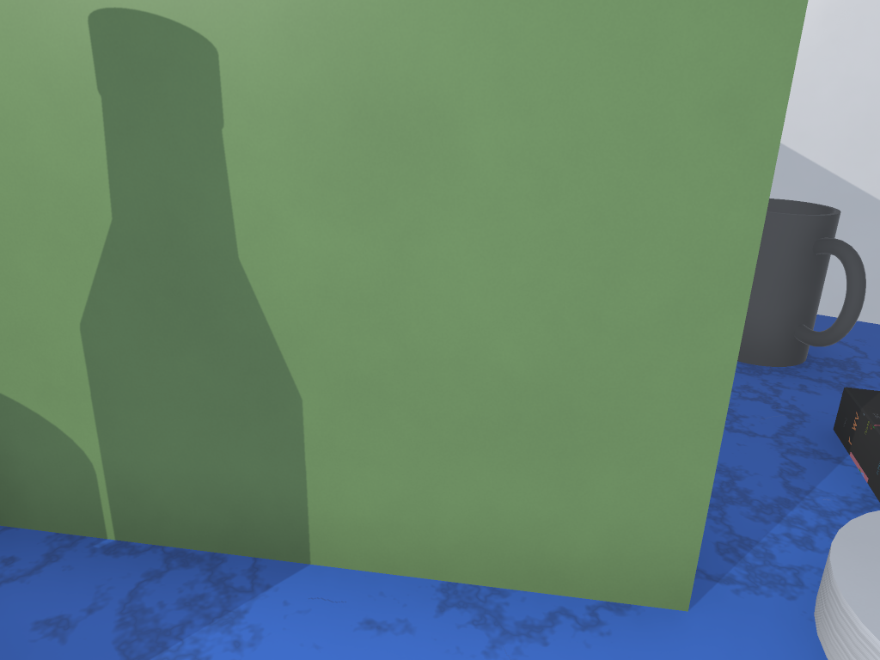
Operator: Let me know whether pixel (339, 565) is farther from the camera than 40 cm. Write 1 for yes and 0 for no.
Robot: 0
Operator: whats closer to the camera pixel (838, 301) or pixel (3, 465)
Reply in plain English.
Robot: Pixel (3, 465) is the nearer one.
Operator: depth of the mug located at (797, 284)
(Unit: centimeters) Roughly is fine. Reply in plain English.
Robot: I'd say 43 cm.
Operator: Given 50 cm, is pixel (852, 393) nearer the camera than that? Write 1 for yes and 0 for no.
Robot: 1
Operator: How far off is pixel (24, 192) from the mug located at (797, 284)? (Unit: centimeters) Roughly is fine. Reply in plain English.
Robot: Just about 42 cm.
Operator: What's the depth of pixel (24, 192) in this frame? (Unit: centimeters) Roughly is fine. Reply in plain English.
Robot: 22 cm from the camera.
